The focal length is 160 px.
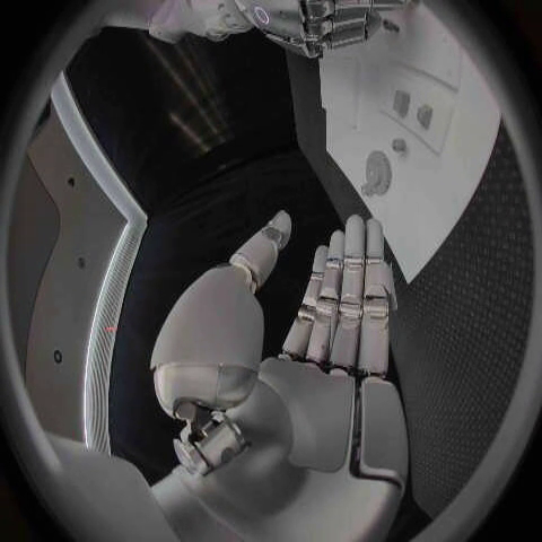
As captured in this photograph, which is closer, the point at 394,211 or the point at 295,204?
the point at 394,211

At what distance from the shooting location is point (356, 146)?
0.808 feet

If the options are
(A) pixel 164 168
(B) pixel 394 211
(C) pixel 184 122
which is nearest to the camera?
(B) pixel 394 211

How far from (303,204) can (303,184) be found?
0.205m

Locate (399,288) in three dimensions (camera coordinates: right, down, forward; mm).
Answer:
(236, 26, 233)

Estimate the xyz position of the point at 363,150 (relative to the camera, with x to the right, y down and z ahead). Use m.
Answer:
(0.170, -0.182, 0.230)

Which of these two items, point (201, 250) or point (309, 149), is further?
point (201, 250)

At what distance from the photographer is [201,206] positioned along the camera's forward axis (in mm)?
1377

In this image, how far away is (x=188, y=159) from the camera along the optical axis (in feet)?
4.185

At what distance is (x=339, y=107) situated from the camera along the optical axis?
242 mm

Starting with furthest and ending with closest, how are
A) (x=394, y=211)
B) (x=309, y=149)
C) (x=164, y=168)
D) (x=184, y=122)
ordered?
1. (x=164, y=168)
2. (x=184, y=122)
3. (x=309, y=149)
4. (x=394, y=211)

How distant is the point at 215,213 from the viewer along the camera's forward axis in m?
1.274

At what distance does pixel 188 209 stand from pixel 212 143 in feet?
1.915

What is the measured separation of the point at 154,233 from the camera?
146.5 cm

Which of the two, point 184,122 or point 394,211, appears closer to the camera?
point 394,211

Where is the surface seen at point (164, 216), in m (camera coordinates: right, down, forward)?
(-1.279, -0.522, 1.531)

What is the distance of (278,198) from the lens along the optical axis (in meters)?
1.167

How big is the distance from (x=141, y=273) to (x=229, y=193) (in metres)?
1.131

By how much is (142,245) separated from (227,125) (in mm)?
1426

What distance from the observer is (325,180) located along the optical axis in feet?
1.622

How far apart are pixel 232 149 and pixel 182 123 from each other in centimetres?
51.2

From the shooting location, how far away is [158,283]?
1.146 metres

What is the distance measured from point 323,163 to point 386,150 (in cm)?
32.6
